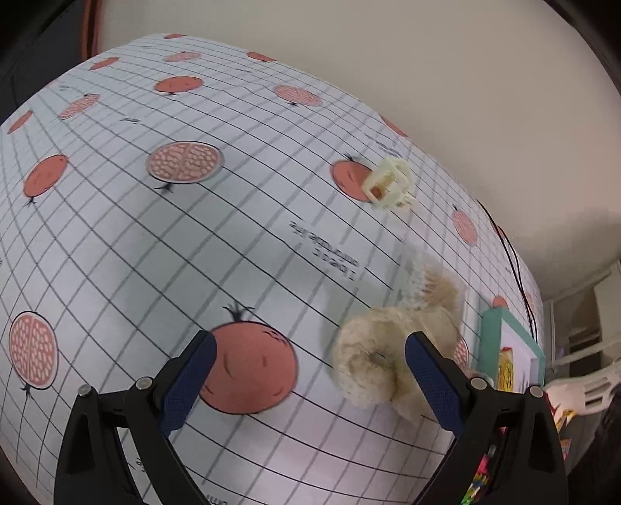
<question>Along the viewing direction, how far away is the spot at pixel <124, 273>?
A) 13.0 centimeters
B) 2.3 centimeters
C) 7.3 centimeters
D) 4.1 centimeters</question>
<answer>A) 13.0 centimeters</answer>
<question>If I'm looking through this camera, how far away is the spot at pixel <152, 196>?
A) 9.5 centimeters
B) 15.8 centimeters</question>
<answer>B) 15.8 centimeters</answer>
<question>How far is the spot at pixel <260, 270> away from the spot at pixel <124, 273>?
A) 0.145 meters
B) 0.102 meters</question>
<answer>B) 0.102 meters</answer>
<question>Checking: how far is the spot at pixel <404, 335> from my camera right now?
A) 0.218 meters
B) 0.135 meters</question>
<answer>B) 0.135 meters</answer>
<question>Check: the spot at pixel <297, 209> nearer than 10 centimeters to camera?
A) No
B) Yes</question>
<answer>A) No</answer>
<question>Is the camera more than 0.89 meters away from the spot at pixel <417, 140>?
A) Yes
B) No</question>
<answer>B) No</answer>
